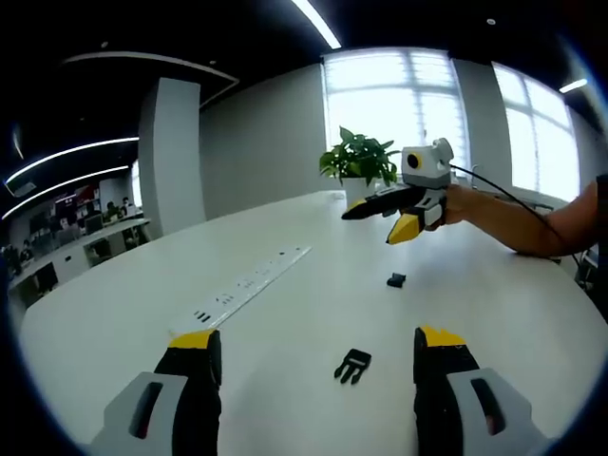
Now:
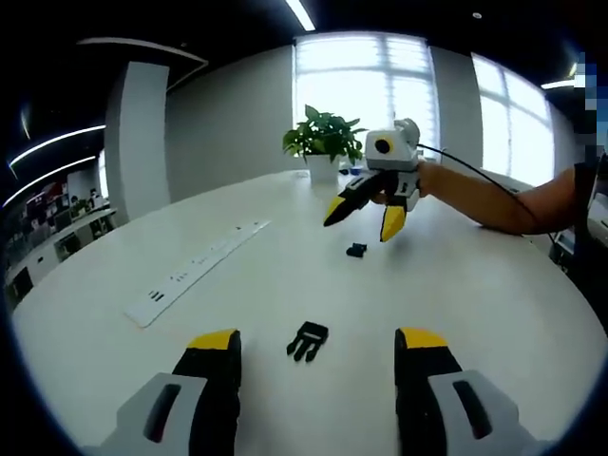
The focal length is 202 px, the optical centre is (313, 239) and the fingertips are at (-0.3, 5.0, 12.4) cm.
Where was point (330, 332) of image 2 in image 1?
[372, 358]
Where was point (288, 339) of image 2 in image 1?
[335, 364]
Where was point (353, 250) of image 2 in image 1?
[393, 280]
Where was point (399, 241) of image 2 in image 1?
[435, 269]
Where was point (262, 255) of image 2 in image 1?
[307, 282]
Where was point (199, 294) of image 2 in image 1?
[247, 318]
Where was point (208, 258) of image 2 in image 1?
[254, 283]
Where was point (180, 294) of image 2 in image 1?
[228, 316]
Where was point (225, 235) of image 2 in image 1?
[267, 259]
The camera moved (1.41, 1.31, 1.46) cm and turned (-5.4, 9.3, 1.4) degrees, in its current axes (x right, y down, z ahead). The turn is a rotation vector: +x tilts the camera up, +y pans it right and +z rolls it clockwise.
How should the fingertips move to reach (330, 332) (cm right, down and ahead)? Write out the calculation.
Match in image 1: (372, 358)
Lens distortion: too large to triangulate
Depth by eye ≈ 13.9 cm
Right of the camera ≈ 1.3 cm
Down from the camera ≈ 6.9 cm
Offset = (right, down, depth) − fingertips = (1.3, 6.9, 13.9) − (-0.3, 5.0, 12.4) = (1.6, 1.9, 1.5) cm
Between the fingers? no
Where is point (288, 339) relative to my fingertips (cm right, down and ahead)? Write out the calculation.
Match in image 1: (335, 364)
Lens distortion: too large to triangulate
Depth by eye ≈ 13.3 cm
Right of the camera ≈ -1.8 cm
Down from the camera ≈ 7.3 cm
Offset = (right, down, depth) − fingertips = (-1.8, 7.3, 13.3) − (-0.3, 5.0, 12.4) = (-1.5, 2.3, 0.9) cm
Between the fingers? no
